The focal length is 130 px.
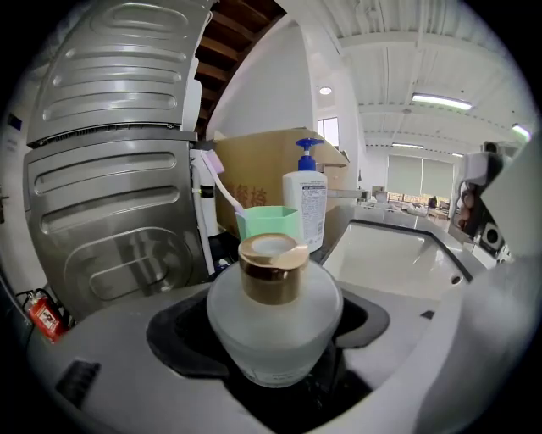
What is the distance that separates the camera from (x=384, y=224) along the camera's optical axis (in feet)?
1.191

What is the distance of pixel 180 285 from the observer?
35.9 centimetres

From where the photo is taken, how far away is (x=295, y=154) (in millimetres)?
333

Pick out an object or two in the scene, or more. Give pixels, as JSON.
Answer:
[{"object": "bottle", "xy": [273, 323]}]

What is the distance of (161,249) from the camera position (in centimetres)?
30.3

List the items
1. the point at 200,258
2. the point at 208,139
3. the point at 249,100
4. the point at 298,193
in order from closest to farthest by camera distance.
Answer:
the point at 298,193 → the point at 200,258 → the point at 249,100 → the point at 208,139

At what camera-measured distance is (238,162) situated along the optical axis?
18.67 inches

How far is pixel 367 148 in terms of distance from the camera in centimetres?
478.4

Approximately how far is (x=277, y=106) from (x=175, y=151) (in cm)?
105.3

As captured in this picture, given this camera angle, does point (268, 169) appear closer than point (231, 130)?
Yes

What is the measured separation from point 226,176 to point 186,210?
263mm

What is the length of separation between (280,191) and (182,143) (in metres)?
0.329

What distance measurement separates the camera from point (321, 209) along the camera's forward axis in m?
0.210

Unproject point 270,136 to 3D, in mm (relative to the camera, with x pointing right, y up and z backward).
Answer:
(-4, 250, -360)

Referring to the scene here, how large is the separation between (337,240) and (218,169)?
302 millimetres

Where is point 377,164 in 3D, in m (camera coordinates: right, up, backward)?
(4.861, 2.372, -4.673)

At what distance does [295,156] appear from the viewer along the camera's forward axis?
0.335 m

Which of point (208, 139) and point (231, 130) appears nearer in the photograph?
point (231, 130)
